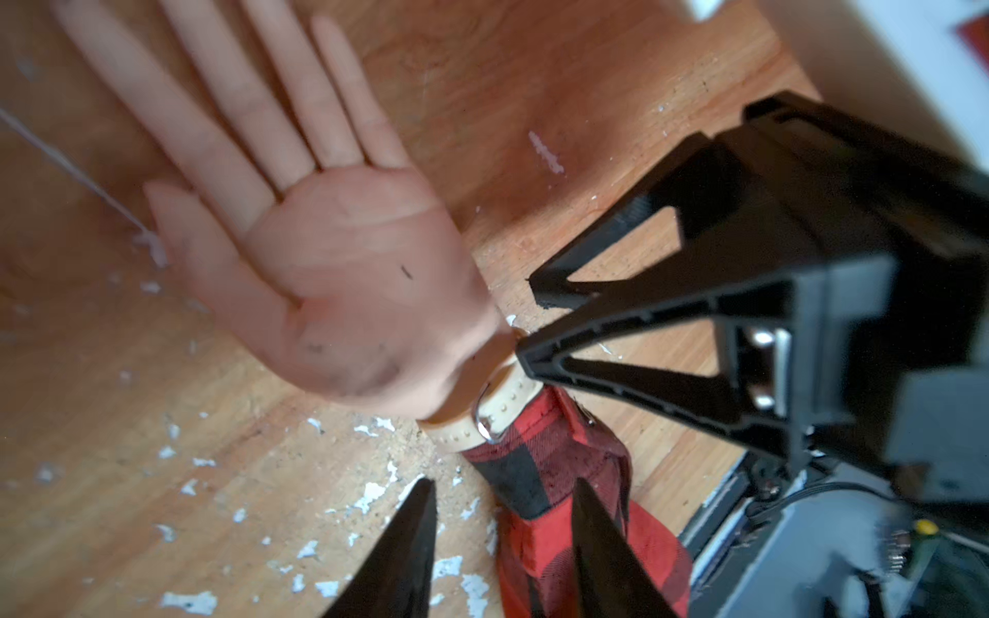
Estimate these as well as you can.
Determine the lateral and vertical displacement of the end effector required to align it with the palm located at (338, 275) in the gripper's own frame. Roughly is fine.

left: 6 centimetres, then up: 4 centimetres

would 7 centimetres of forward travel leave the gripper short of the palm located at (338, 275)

no

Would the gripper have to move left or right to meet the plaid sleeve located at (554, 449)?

right

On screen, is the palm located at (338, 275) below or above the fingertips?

above

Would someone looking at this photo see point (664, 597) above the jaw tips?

no

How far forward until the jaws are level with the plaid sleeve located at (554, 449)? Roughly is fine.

roughly 5 centimetres

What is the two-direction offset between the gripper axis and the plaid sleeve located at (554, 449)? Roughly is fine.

right: 2 centimetres, then down: 4 centimetres

